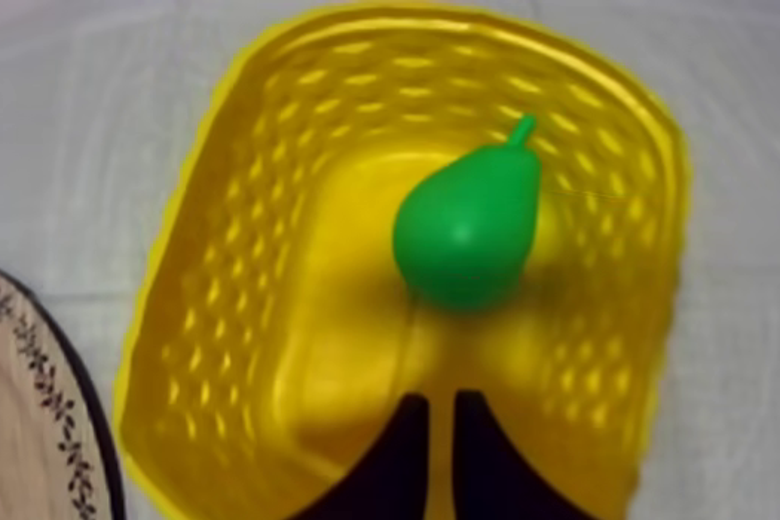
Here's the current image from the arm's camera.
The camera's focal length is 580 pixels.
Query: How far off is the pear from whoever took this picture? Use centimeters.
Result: 23.8
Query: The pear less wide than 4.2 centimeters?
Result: No.
